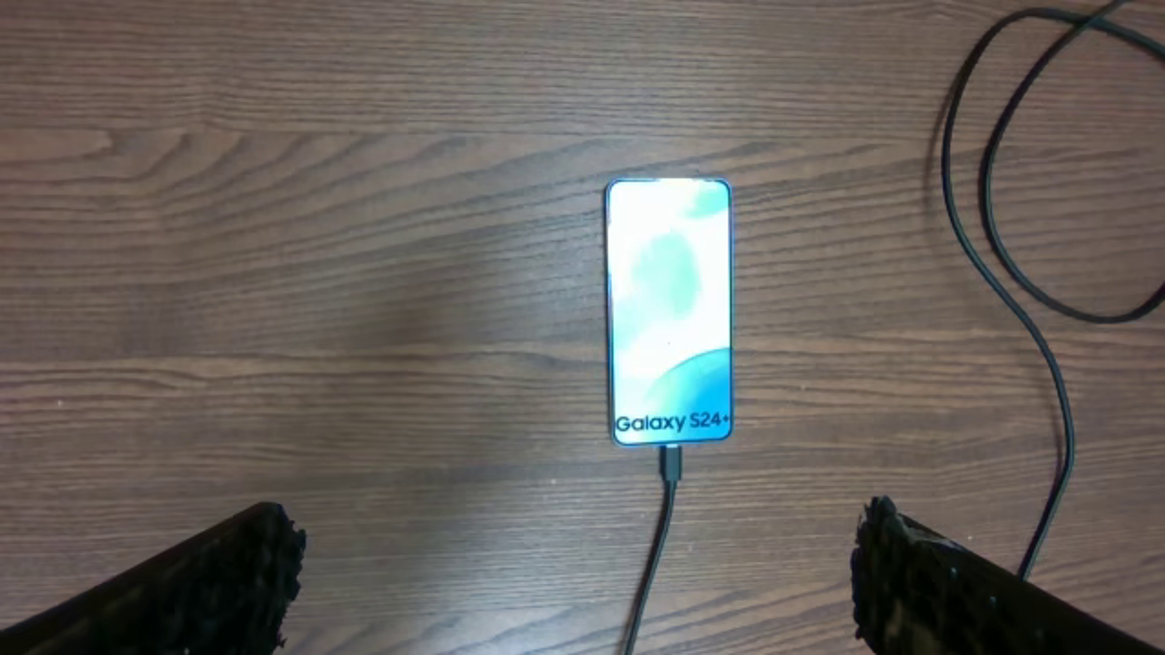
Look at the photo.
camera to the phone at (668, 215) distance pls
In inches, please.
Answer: 13.6
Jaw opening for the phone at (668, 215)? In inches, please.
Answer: 2.9
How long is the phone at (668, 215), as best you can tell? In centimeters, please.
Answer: 15.6
